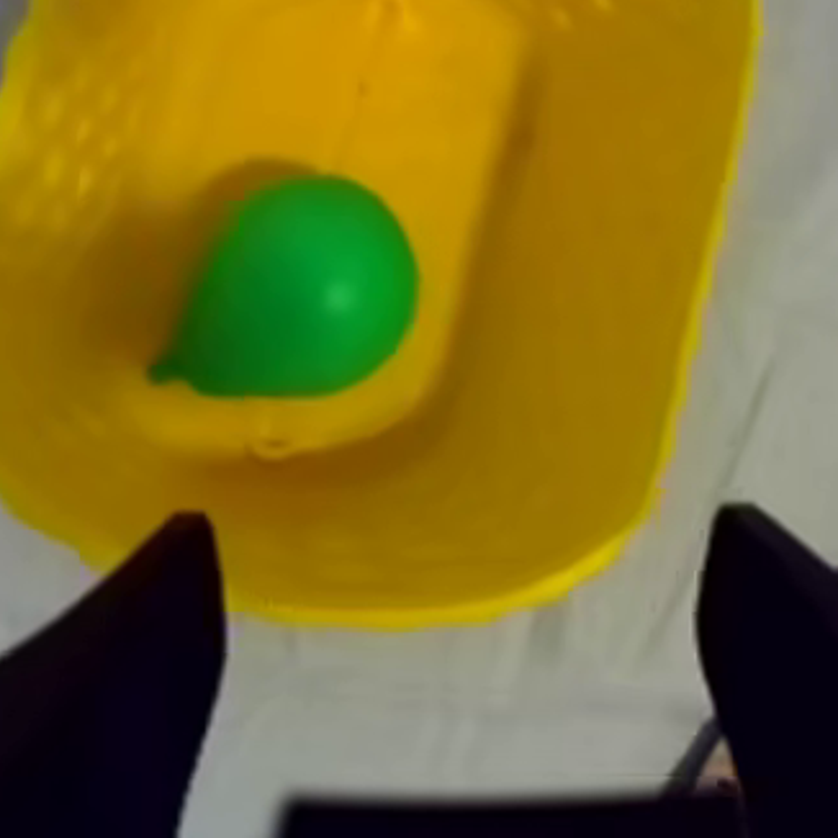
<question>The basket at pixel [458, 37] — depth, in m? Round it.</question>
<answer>Around 0.35 metres.</answer>
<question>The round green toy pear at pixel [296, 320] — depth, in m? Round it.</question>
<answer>Around 0.31 metres.</answer>
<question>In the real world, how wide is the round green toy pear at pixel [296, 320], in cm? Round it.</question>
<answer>Around 7 centimetres.</answer>
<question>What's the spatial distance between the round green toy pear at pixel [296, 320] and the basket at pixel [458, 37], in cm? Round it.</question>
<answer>Around 12 centimetres.</answer>
